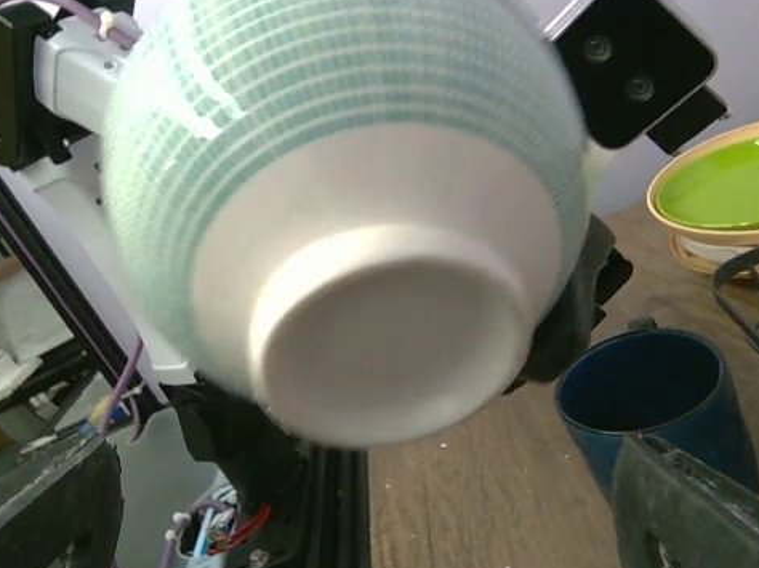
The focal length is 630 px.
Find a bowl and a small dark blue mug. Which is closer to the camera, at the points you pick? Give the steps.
Bowl: at (348, 199), depth: about 10.0 cm
Small dark blue mug: at (654, 381), depth: about 37.1 cm
Comparison: 10.0 < 37.1
Answer: bowl
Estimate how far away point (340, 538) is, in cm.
46.9
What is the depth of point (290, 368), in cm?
10.4
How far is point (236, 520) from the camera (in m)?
0.533
